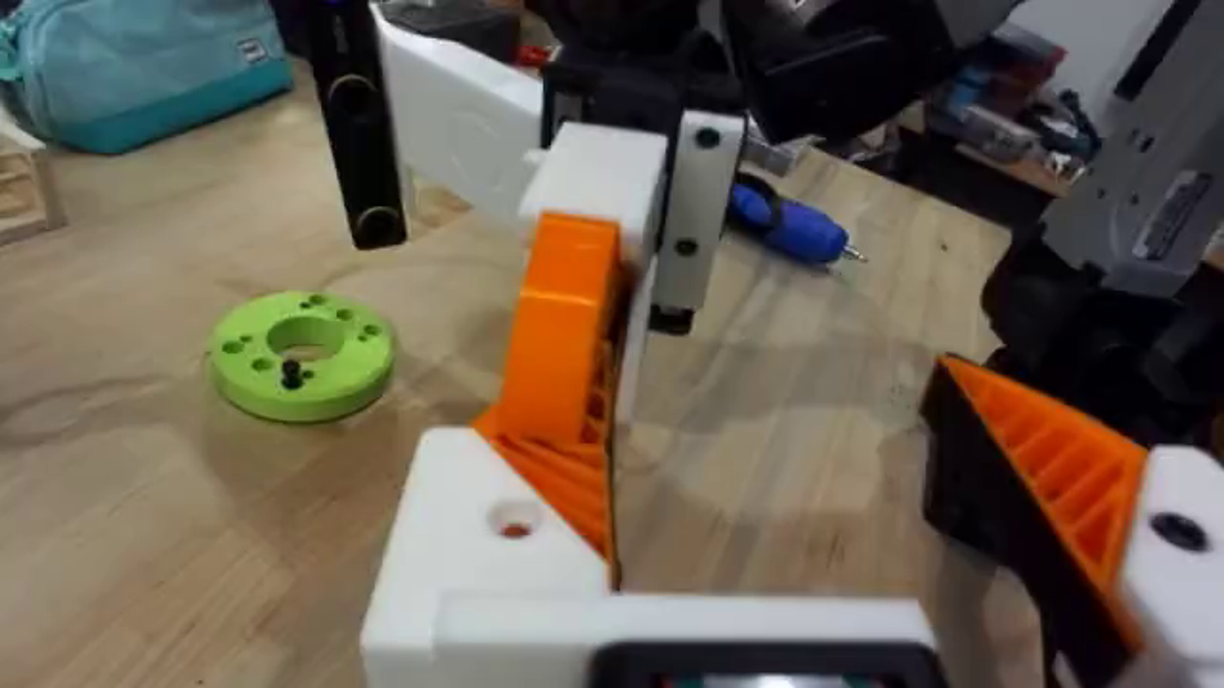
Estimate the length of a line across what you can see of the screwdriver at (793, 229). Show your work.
True span ≈ 4.5 cm
Edge pixels: (782, 251), (807, 206)
Apparent span = sqrt((807 - 782)^2 + (251 - 206)^2) = 51 px
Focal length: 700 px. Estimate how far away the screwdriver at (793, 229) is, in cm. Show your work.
Distance = focal length * true span / apparent span = 700 * 4.5 / 51 = 61.8 cm
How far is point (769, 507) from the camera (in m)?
0.389
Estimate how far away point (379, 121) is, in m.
0.291
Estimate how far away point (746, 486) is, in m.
0.396
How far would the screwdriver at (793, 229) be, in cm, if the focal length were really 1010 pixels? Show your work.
Distance = focal length * true span / apparent span = 1010 * 4.5 / 51 = 89.1 cm
